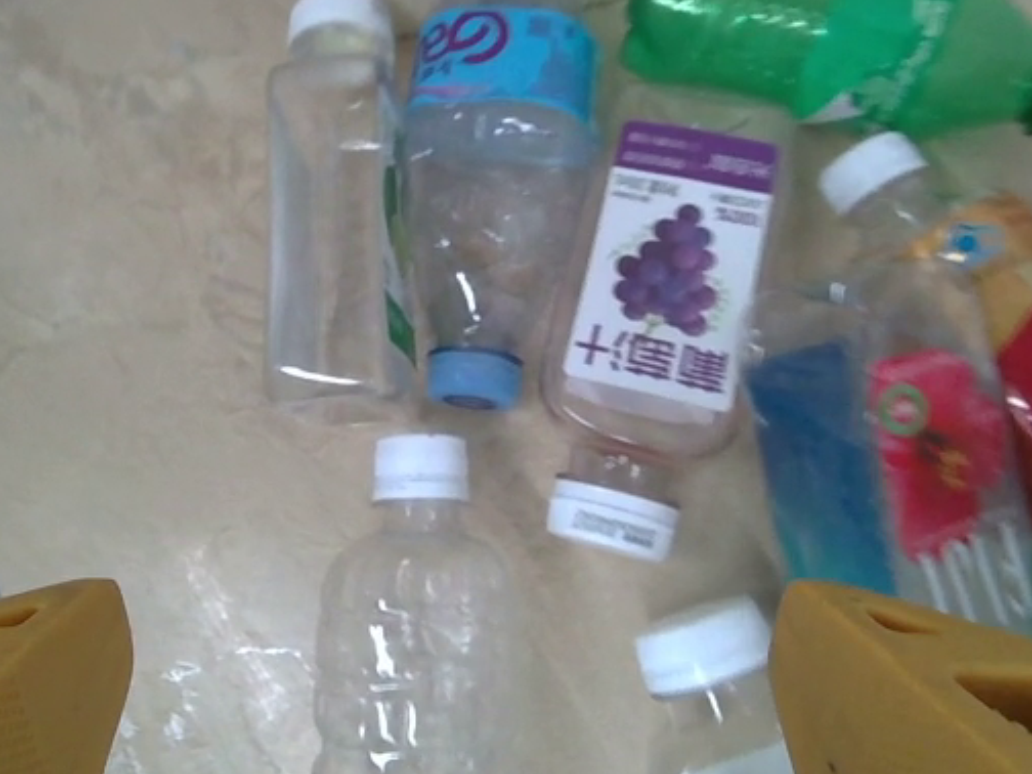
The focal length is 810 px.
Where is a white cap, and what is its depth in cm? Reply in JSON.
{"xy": [883, 158], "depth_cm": 26.0}
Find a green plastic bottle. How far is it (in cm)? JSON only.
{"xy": [865, 35], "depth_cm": 26.1}
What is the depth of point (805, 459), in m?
0.221
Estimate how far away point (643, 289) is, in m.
0.260
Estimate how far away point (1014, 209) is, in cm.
23.6
